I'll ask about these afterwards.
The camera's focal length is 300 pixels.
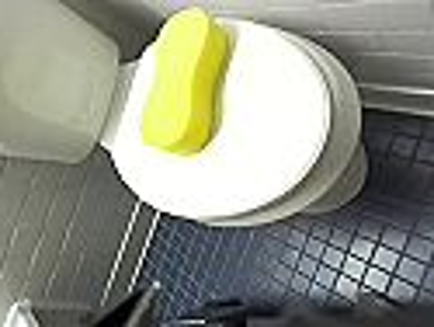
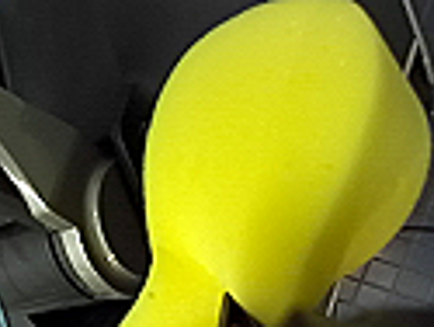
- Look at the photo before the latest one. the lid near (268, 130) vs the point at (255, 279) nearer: the lid near (268, 130)
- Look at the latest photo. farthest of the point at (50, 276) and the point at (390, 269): the point at (390, 269)
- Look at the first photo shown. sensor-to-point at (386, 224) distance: 0.70 meters
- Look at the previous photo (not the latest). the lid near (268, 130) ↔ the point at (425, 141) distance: 0.47 meters
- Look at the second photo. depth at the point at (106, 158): 0.25 meters
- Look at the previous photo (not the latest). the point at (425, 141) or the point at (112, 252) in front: the point at (425, 141)
